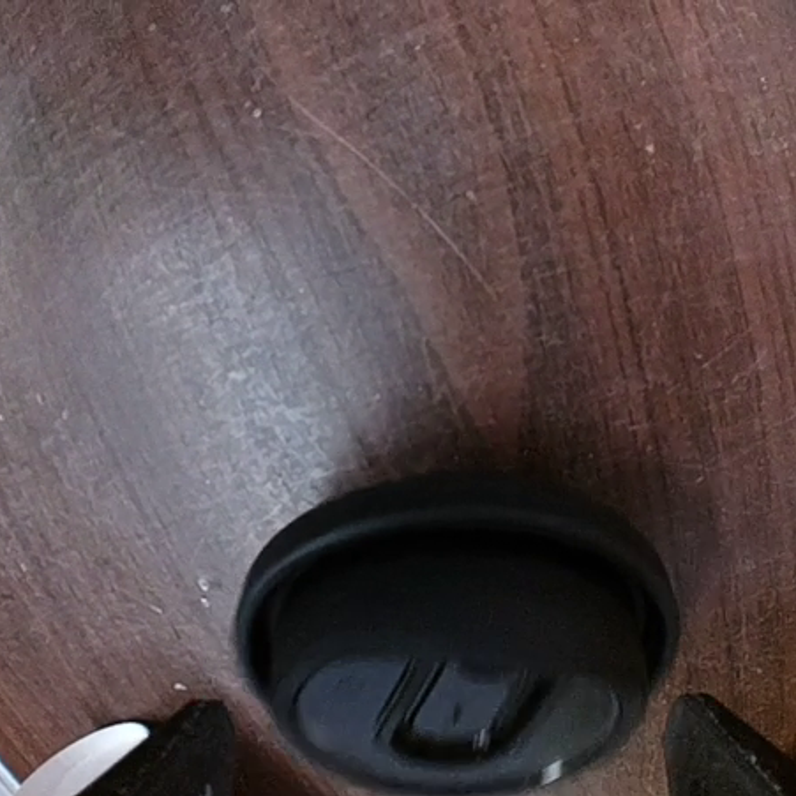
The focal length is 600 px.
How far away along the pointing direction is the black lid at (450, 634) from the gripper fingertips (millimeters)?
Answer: 7 millimeters
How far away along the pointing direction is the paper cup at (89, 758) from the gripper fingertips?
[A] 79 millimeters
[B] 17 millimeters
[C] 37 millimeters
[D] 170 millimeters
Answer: [C] 37 millimeters
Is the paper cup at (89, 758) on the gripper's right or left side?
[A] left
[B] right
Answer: [A] left
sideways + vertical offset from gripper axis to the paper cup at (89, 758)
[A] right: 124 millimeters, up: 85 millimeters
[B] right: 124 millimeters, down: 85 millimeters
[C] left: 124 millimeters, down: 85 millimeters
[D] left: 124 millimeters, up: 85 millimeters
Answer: [C] left: 124 millimeters, down: 85 millimeters
